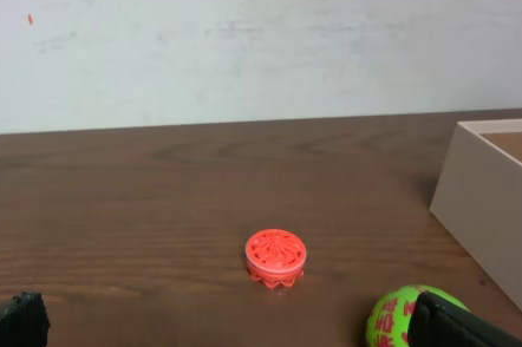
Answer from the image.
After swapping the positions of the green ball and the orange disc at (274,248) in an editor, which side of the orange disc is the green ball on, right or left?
left
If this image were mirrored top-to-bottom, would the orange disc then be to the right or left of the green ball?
left
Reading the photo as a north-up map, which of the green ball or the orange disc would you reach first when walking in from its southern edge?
the green ball
